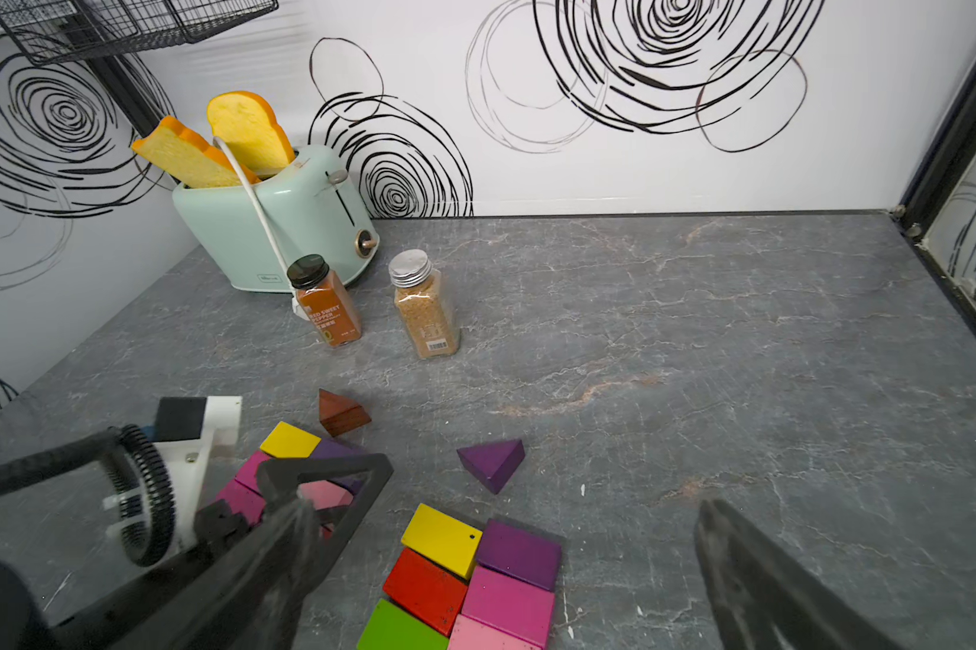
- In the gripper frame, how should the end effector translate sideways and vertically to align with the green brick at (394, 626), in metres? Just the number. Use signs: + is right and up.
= (-0.080, -0.229)
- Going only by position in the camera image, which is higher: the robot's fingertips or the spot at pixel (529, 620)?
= the robot's fingertips
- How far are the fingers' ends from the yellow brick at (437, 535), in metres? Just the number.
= 0.258
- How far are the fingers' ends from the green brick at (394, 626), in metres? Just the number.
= 0.258
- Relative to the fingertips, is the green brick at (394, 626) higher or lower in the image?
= lower
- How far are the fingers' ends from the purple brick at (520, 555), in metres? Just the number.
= 0.237
